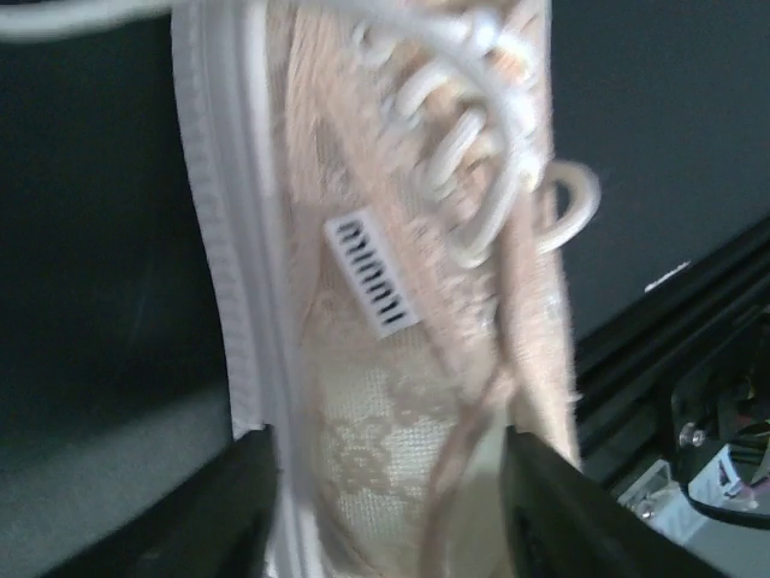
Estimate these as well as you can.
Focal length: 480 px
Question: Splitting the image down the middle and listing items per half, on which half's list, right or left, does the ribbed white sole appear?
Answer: left

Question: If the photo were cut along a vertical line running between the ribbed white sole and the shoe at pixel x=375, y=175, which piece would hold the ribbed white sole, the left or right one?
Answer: left

